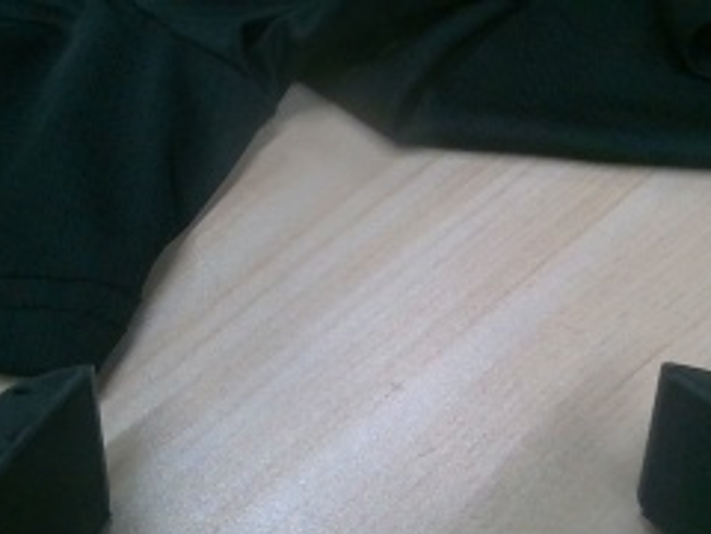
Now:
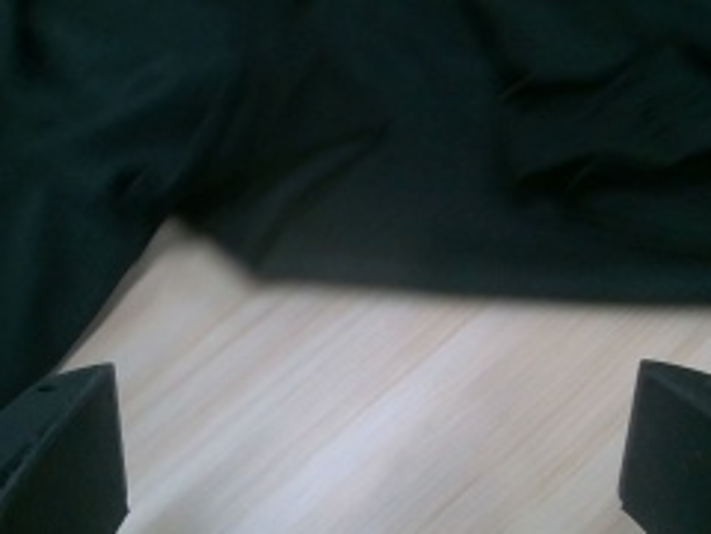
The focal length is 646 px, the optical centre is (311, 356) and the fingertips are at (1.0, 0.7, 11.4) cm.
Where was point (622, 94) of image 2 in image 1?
out of view
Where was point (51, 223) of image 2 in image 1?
[177, 77]
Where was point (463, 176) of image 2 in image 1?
[623, 33]
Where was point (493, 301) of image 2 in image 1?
[661, 167]
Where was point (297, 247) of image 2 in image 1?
[441, 109]
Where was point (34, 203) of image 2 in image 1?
[156, 54]
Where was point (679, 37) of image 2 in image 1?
out of view
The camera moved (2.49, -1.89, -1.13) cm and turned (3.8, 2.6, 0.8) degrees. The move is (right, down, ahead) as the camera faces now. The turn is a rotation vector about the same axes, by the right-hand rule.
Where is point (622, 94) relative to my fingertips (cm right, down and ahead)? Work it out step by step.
In image 1: out of view, so can't triangulate
Depth ≈ 18.3 cm
Right of the camera = (x - centre x) · depth / focal length = (622 - 311) · 18.3 / 646 = 8.8 cm
Down from the camera = (y - centre y) · depth / focal length = (94 - 356) · 18.3 / 646 = -7.4 cm
From the fingertips = (right, down, depth) - fingertips = (8.8, -7.4, 18.3) - (1.0, 0.7, 11.4) = (7.8, -8.1, 6.9) cm
Between the fingers? no
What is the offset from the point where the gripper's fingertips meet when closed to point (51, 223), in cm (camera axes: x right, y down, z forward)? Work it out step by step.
In image 1: (177, 77)
Lens distortion: small
Without the rotation = (177, 77) rotated by (-3.8, -2.6, -0.8) degrees = (146, 126)
Parallax in y = 126 - 223 = -97 px
Pixels from centre = 126 - 356 = -230 px
Depth = (focal length · move down - pixels from centre · move ahead) / parallax = (646 · (-1.89) - (-230) · (-1.13)) / (-97) = (-1220.94 - 259.9) / (-97) = -1480.84 / (-97) = 15.3 cm
Right of the camera = (x - centre x) · depth / focal length = (51 - 311) · 15.3 / 646 = -6.2 cm
Down from the camera = (y - centre y) · depth / focal length = (223 - 356) · 15.3 / 646 = -3.2 cm
From the fingertips = (right, down, depth) - fingertips = (-6.2, -3.2, 15.3) - (1.0, 0.7, 11.4) = (-7.2, -3.9, 3.9) cm
Between the fingers? no
